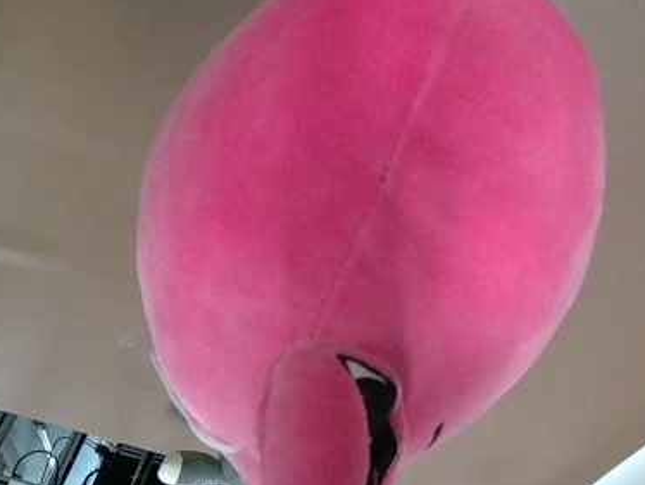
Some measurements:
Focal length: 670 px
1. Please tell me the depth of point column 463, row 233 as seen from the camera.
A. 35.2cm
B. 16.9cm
B
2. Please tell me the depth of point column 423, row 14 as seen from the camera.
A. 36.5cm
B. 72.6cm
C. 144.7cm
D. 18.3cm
D
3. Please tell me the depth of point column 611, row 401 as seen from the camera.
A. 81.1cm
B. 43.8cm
A
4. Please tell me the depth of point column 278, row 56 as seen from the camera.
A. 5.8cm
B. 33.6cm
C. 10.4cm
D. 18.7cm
D
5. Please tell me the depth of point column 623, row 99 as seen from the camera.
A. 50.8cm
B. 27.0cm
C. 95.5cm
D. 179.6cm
A
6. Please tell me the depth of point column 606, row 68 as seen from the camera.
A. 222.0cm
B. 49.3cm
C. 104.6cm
B
